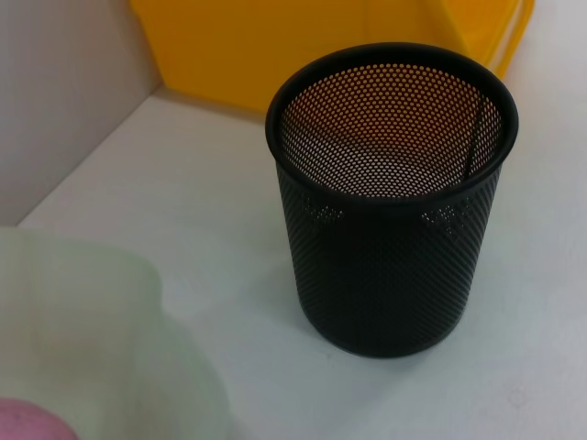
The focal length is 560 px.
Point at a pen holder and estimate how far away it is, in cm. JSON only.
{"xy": [390, 211], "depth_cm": 16.7}
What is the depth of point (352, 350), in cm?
24.3
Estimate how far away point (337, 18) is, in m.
0.265
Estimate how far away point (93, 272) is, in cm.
23.3
